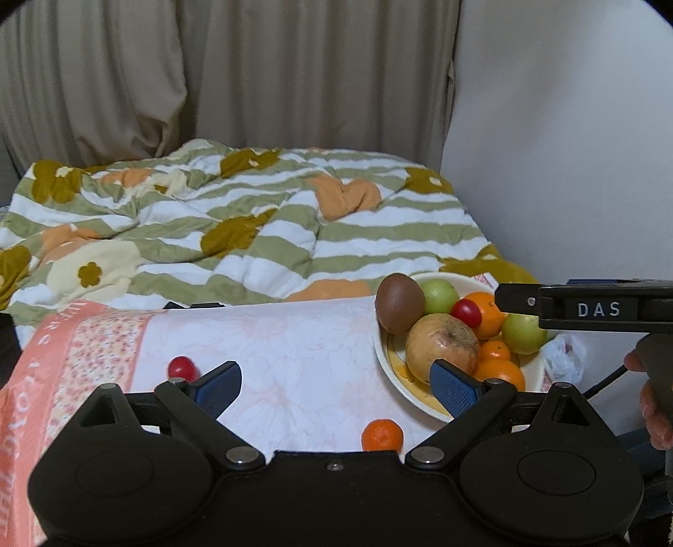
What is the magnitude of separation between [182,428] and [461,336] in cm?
25.1

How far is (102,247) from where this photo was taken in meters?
0.619

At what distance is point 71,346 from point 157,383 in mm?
145

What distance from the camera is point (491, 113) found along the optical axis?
2.884 ft

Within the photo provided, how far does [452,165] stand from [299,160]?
648mm

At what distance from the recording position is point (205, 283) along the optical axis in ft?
1.913

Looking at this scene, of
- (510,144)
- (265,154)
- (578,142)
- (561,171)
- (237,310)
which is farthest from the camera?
(265,154)

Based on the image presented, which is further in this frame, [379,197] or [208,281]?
[379,197]

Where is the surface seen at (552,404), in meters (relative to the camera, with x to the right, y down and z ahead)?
(0.066, 0.034, 0.075)

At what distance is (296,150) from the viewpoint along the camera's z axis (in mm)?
1170

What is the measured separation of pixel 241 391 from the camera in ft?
0.927

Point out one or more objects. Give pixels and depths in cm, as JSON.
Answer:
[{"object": "pink cloth", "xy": [274, 345], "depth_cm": 32.4}, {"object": "kiwi", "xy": [398, 308], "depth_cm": 29.5}, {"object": "red cherry tomato", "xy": [182, 367], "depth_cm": 26.7}, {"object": "small mandarin", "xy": [382, 436], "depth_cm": 23.6}]

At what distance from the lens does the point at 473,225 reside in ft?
2.804

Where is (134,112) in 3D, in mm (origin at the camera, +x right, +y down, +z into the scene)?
(-814, -731, 914)

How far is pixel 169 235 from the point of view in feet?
2.340

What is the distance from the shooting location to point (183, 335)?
31.9 centimetres

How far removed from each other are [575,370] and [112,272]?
1181mm

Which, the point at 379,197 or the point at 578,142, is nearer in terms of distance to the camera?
the point at 578,142
